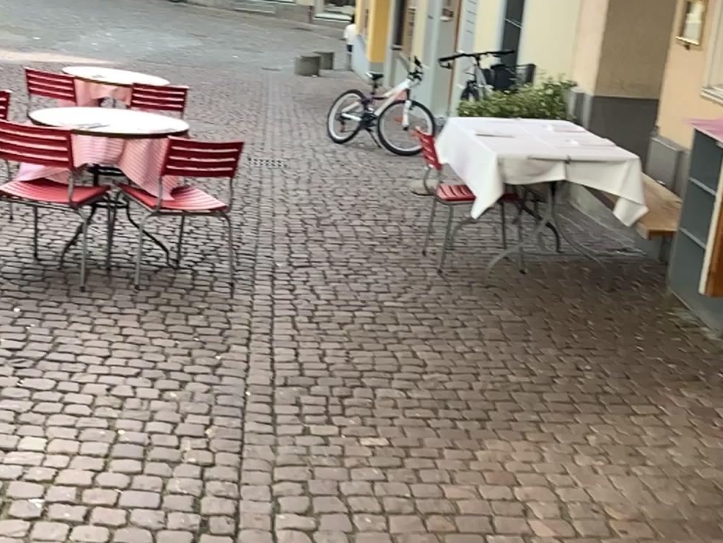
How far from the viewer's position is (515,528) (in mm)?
3214

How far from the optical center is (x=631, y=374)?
4748 millimetres

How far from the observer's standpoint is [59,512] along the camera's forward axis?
10.0 feet

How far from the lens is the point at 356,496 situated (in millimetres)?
3379

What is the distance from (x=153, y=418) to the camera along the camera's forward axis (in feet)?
12.7

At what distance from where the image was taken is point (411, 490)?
11.3 feet

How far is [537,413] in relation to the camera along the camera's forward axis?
4.21 meters

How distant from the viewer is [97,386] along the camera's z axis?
13.5 ft
